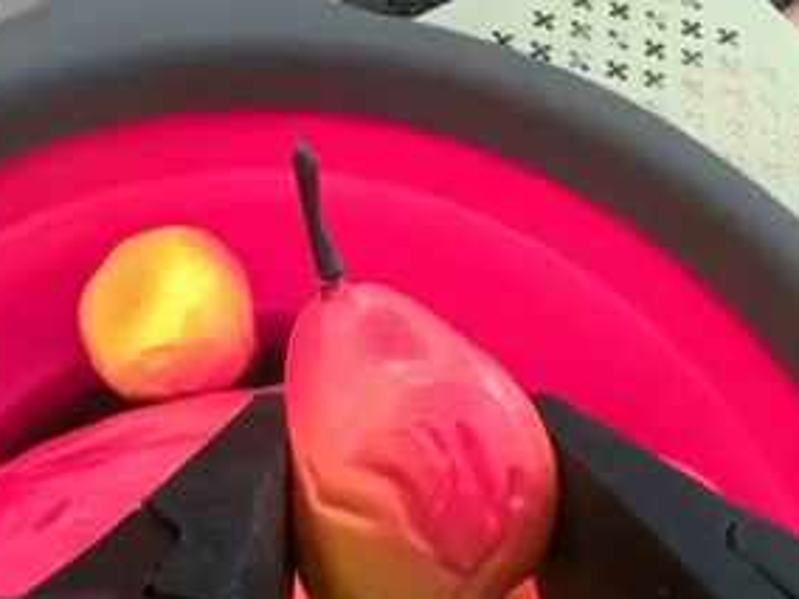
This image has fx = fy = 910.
What's the grasp width for the small orange-yellow fruit at pixel [170, 310], in inches? No need to be exact. Leave out the unit. 1
Estimate, in the real 3D scene, the distance from the small orange-yellow fruit at pixel [170, 310] to the red-yellow pear at pixel [403, 454]. In inches, please. No need to be exact. Leave out the unit. 3
Compare the depth of the small orange-yellow fruit at pixel [170, 310] and the red-yellow pear at pixel [403, 454]; which is closer to the camera? red-yellow pear
